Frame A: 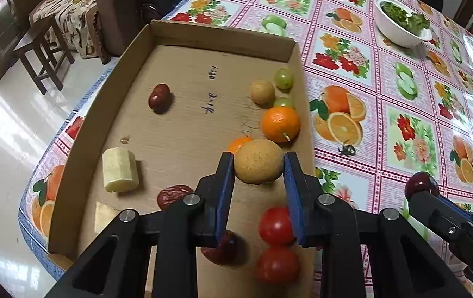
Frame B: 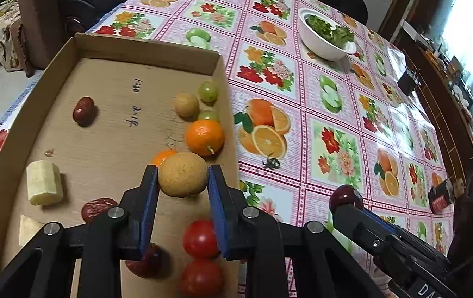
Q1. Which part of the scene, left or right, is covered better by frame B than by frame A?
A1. Right

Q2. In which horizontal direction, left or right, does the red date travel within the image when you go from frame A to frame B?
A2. Left

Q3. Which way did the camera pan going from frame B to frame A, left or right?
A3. Left

